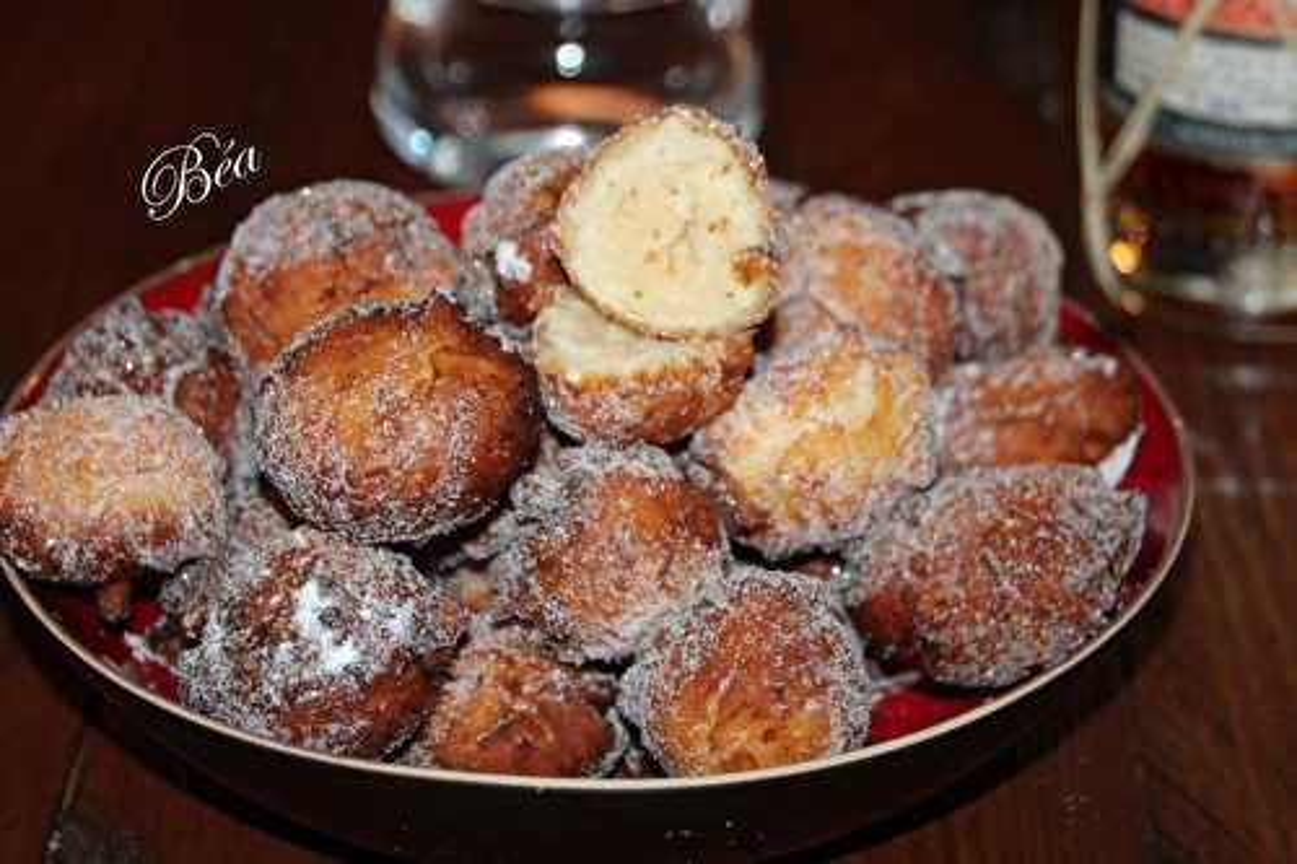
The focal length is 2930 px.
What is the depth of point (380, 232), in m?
0.530
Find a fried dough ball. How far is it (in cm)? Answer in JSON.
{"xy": [997, 572], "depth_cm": 50.6}
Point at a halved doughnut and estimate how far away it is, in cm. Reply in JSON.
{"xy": [673, 227], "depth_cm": 49.9}
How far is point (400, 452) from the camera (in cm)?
48.2
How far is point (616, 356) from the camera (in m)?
0.495
